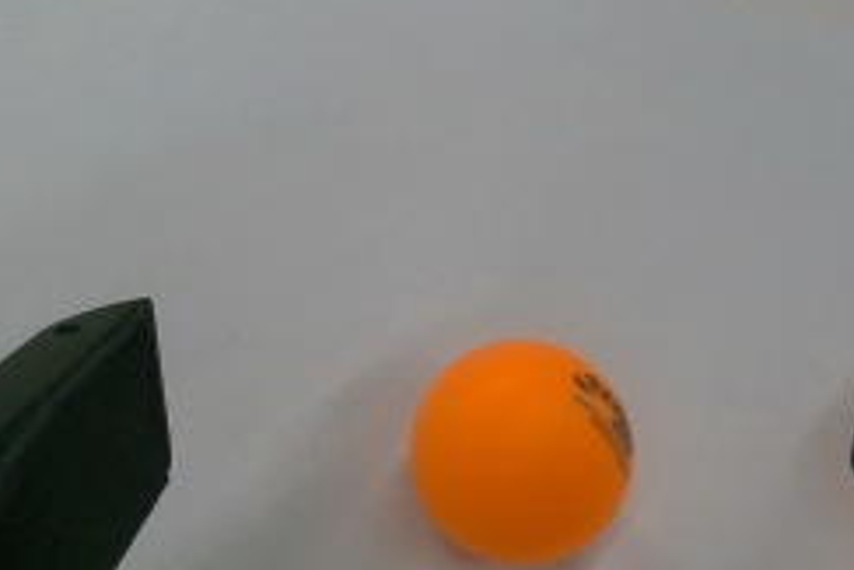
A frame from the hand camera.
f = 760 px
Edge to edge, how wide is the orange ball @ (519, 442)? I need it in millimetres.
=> The orange ball @ (519, 442) measures 38 mm across.
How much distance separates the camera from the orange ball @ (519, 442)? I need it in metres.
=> The z-distance from the camera to the orange ball @ (519, 442) is 0.125 m.
